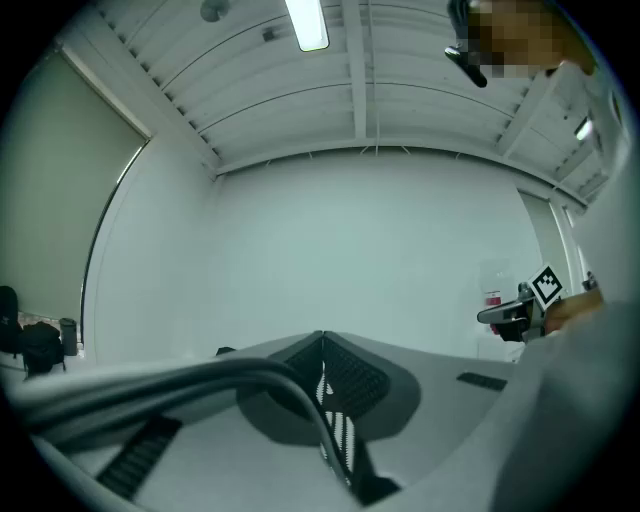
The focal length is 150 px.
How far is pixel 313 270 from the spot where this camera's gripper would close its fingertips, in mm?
997

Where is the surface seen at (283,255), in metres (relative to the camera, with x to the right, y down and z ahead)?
(-0.311, -0.006, 1.196)

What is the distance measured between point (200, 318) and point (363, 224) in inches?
68.00

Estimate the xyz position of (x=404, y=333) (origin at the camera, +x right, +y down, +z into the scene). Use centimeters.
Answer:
(53.1, 49.9, 84.2)

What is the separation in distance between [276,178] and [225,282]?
1.19m

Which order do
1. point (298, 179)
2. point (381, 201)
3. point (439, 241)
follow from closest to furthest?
1. point (439, 241)
2. point (381, 201)
3. point (298, 179)

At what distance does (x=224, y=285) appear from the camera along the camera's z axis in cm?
122.8

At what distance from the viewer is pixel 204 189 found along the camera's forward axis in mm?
1541

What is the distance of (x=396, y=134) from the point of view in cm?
119.3

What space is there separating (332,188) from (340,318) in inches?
42.87

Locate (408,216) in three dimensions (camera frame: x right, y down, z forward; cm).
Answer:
(67.9, -31.3, 107.3)

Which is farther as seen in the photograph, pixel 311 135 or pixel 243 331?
pixel 311 135

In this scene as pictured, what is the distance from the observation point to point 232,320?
1110mm

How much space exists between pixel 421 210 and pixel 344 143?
988mm

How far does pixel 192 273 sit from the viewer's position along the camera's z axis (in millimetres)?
1329

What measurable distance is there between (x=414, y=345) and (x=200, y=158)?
2874mm

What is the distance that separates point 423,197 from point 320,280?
110.0 centimetres

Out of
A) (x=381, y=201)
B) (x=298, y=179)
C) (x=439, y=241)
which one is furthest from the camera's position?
(x=298, y=179)

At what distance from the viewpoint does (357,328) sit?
0.92 m

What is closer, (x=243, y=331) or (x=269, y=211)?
(x=243, y=331)

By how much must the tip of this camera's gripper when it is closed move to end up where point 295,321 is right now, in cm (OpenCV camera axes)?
(-19.6, 41.1, 90.5)

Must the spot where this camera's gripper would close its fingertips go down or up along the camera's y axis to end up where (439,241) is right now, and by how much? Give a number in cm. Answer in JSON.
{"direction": "up", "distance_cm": 16.4}

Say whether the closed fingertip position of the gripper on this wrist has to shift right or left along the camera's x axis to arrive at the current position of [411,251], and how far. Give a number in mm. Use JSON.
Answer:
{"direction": "right", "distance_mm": 633}

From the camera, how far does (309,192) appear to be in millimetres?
1342

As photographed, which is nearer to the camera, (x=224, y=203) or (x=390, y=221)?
(x=390, y=221)

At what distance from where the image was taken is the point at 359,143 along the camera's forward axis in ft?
4.20

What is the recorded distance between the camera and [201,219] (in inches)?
59.28
